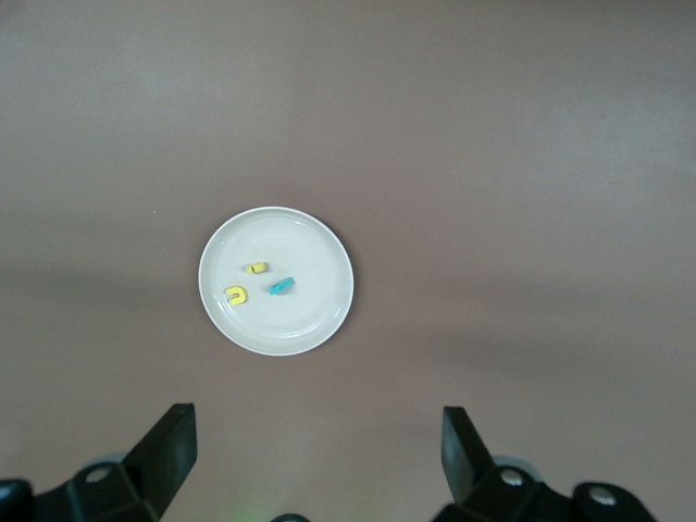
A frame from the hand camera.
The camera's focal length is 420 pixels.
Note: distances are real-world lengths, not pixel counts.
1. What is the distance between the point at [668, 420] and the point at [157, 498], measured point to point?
They're about 71.9 centimetres apart.
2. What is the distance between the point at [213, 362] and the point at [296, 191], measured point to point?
They're about 27.0 centimetres apart.
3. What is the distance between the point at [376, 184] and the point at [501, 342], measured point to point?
They're about 27.5 centimetres apart.
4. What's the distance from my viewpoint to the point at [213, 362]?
I'd say 59.5 centimetres.
